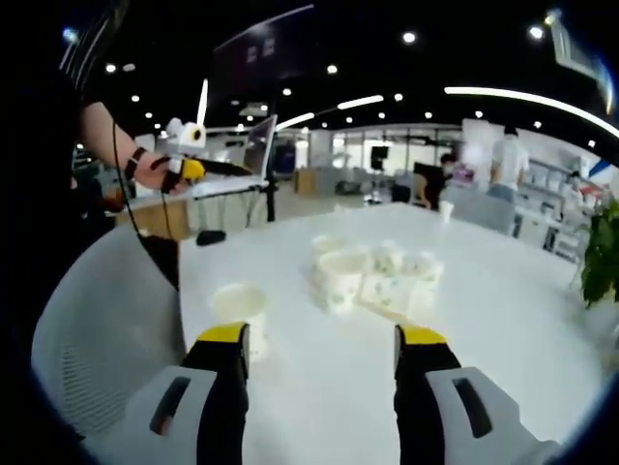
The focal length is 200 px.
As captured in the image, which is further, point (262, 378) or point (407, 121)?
point (407, 121)

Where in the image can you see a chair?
(105, 311)

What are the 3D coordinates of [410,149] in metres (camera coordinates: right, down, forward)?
(2.640, -2.490, 5.166)

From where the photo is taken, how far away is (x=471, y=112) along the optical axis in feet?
10.269

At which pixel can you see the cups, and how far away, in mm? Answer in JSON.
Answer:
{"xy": [387, 276], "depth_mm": 307}

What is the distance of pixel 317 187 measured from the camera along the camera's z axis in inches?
217.73

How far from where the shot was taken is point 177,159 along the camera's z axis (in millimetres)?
258

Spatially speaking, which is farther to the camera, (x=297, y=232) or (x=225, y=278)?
(x=297, y=232)

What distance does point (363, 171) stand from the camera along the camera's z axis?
5580 mm

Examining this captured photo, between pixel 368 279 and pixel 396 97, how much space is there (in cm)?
436.6

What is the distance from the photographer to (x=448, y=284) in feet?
1.219

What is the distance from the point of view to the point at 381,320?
290mm

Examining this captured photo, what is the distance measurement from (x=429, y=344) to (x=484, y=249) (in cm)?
70.0

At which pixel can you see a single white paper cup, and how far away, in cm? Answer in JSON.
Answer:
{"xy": [239, 308], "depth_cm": 22.2}

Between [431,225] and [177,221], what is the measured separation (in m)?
1.973

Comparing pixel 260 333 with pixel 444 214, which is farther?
pixel 444 214

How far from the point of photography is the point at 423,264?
31.4 centimetres

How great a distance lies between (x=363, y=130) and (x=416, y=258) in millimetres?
6116

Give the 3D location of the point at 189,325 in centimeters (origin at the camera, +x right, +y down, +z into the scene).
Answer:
(-20.2, 14.0, 24.9)

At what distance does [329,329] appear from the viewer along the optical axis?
0.274 metres
